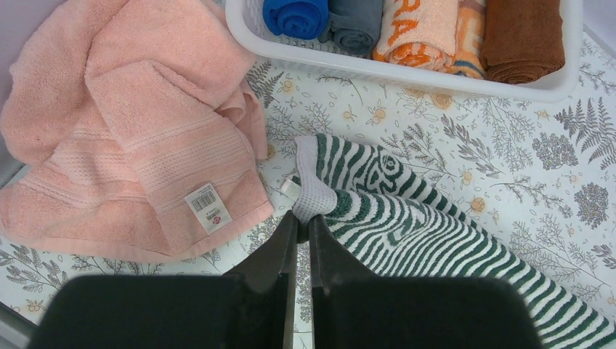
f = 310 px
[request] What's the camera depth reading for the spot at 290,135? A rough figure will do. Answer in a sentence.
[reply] I'd say 36 cm.
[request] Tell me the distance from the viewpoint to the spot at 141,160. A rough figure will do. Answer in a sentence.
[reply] That's 29 cm.
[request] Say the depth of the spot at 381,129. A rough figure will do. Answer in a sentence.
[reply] It's 38 cm away.
